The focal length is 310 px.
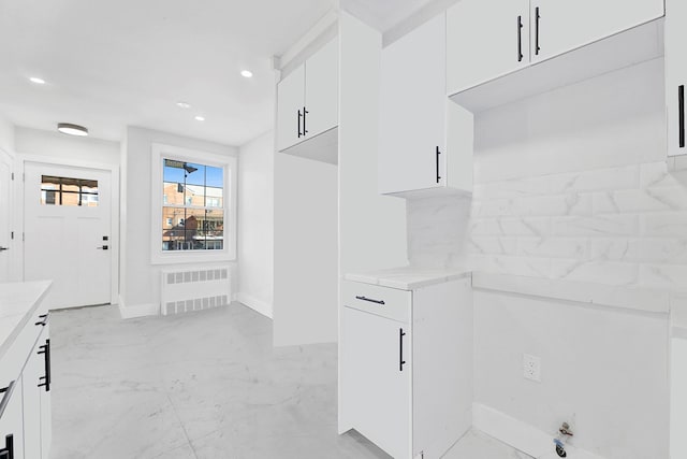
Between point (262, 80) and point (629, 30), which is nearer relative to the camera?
point (629, 30)

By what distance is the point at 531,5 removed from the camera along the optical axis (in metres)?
1.30

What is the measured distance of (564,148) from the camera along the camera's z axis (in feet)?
4.88

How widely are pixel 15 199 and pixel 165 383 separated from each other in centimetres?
376

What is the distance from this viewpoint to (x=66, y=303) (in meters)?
4.41

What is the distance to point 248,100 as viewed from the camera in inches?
134

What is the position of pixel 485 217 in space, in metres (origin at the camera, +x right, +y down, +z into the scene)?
(0.81, -0.07, 1.76)

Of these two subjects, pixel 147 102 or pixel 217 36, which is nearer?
pixel 217 36

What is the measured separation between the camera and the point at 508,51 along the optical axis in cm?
137

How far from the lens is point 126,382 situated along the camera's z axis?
2.26 metres

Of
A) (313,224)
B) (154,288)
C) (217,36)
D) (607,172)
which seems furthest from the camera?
(154,288)

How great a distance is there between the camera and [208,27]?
2.25 metres

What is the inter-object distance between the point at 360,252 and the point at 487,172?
34.0 inches

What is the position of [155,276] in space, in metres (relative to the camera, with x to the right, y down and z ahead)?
(-2.60, 0.65, 4.26)

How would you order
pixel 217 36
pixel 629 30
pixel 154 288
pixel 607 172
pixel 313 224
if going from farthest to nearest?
1. pixel 154 288
2. pixel 313 224
3. pixel 217 36
4. pixel 607 172
5. pixel 629 30

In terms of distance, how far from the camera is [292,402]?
78.9 inches

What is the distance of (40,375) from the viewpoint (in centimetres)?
123

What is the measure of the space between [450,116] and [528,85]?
37 centimetres

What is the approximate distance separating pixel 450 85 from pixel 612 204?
915 millimetres

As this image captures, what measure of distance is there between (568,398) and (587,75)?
4.89 feet

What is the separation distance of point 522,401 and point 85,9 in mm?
3575

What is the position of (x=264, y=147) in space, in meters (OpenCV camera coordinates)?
(-1.12, -1.15, 4.36)

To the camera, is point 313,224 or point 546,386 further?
point 313,224
